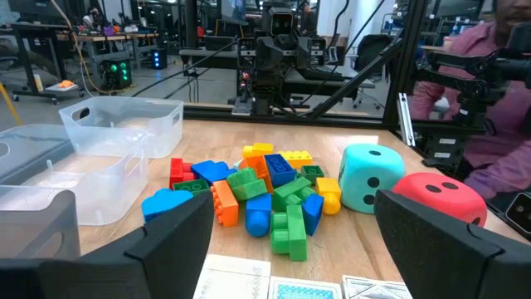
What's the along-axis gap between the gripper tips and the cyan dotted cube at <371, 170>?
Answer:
232 mm.
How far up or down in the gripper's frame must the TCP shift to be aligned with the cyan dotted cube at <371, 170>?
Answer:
90 mm down.
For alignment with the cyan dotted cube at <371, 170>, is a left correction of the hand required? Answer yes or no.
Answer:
No.
